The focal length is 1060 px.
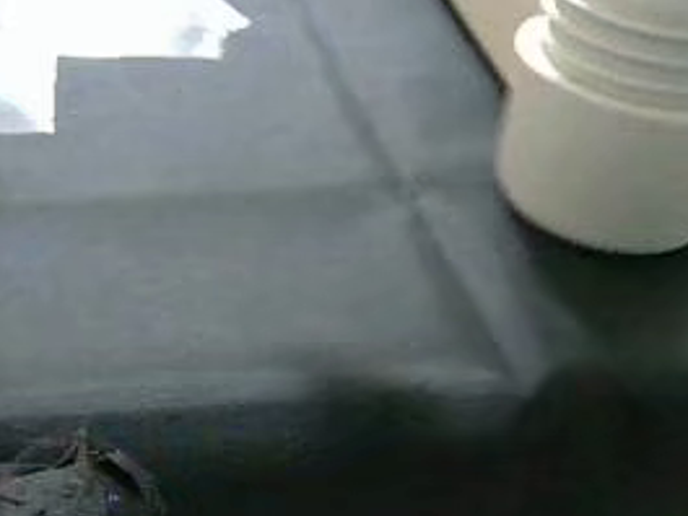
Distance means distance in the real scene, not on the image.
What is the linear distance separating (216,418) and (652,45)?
0.398 feet

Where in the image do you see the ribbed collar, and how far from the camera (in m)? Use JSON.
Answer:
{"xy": [647, 50], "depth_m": 0.228}

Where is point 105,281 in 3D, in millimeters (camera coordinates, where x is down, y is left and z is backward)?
(5, 48, -218)

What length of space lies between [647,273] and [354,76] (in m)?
0.113

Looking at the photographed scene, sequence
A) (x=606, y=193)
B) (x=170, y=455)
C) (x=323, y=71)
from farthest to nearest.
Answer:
(x=323, y=71) > (x=606, y=193) > (x=170, y=455)

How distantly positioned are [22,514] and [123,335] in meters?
0.125

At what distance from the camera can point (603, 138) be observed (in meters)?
0.237

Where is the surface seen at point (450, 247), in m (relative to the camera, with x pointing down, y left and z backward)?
(-0.002, -0.025, -0.242)

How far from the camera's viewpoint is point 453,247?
24.2 centimetres

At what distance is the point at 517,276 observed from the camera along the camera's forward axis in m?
0.235

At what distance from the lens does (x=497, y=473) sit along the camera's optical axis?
205 millimetres

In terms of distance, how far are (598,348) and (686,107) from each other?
6.0 cm

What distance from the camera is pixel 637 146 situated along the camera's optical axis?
0.236 metres

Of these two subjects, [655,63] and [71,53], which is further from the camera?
[71,53]

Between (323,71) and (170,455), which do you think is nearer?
(170,455)

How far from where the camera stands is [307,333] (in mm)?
210

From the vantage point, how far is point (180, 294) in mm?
217

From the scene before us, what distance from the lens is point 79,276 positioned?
0.219 meters
